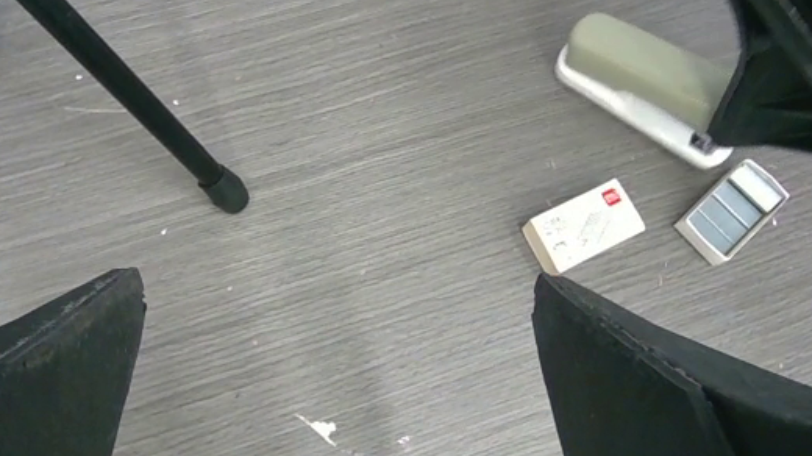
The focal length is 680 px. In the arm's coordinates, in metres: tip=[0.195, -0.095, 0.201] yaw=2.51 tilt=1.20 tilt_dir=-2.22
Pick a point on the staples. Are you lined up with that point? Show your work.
Staples: pixel (733, 210)
Going straight down, the gripper lands at: (318, 363)
Error right in the picture ~ 0.222 m
Error up in the picture ~ 0.082 m
Picture right, in the arm's axes = (cos(yaw), sin(yaw)) = (cos(2.51), sin(2.51)) = (-0.807, 0.590)
Picture up, in the arm's axes = (-sin(yaw), cos(yaw)) = (-0.590, -0.807)
Move = error right * picture right + error up * picture up = 0.222 * (-0.807, 0.590) + 0.082 * (-0.590, -0.807) = (-0.228, 0.065) m
Target = tip + move = (0.195, -0.095) + (-0.228, 0.065) = (-0.033, -0.030) m
Length of the move = sqrt((-0.228)**2 + 0.065**2) = 0.237 m
Lined up (within 0.02 m)? 0.237 >= 0.02, so no
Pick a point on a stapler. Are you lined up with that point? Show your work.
Stapler: pixel (639, 81)
Going straight down, the gripper lands at: (318, 363)
Error right in the picture ~ 0.165 m
Error up in the picture ~ 0.142 m
Picture right, in the arm's axes = (cos(yaw), sin(yaw)) = (cos(2.51), sin(2.51)) = (-0.807, 0.590)
Picture up, in the arm's axes = (-sin(yaw), cos(yaw)) = (-0.590, -0.807)
Move = error right * picture right + error up * picture up = 0.165 * (-0.807, 0.590) + 0.142 * (-0.590, -0.807) = (-0.217, -0.017) m
Target = tip + move = (0.195, -0.095) + (-0.217, -0.017) = (-0.022, -0.112) m
Length of the move = sqrt((-0.217)**2 + (-0.017)**2) = 0.218 m
Lined up (within 0.02 m)? 0.218 >= 0.02, so no
